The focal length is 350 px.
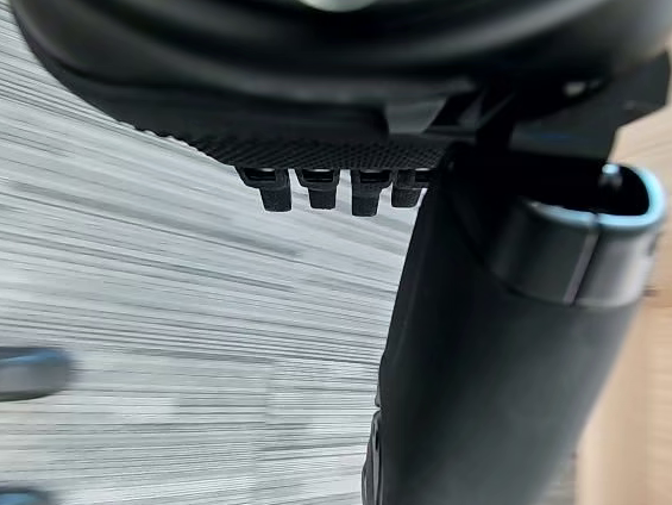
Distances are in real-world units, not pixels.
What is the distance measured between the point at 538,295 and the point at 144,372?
609 millimetres

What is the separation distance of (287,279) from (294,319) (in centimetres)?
7.9

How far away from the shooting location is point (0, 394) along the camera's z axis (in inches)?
17.69

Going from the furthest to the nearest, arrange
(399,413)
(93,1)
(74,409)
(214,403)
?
(214,403)
(74,409)
(399,413)
(93,1)

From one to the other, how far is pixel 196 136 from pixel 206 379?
23.54 inches

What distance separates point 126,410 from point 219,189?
374mm

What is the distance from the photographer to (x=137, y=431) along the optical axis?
20.49 inches

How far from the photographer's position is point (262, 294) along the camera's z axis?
65.4cm

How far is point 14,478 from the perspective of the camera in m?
0.44

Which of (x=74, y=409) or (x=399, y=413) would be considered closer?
(x=399, y=413)

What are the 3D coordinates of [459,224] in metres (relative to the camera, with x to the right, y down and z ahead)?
(0.018, -0.004, 0.050)

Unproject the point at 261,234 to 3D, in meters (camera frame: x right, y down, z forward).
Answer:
(-0.140, -0.034, 0.669)

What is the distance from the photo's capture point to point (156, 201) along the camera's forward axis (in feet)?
1.90

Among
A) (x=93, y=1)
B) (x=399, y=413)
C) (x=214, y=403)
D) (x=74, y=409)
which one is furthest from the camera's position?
(x=214, y=403)

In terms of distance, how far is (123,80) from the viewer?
0.160ft

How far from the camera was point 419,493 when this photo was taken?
0.204 feet

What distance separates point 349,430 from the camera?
0.71 m

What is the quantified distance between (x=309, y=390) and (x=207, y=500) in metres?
0.24

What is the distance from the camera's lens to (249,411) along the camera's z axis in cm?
61.2

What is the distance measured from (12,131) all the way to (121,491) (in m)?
0.52

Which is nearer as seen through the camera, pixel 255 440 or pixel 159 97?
pixel 159 97

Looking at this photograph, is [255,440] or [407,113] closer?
[407,113]

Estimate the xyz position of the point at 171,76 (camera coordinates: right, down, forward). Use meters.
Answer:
(-0.021, -0.022, 0.047)
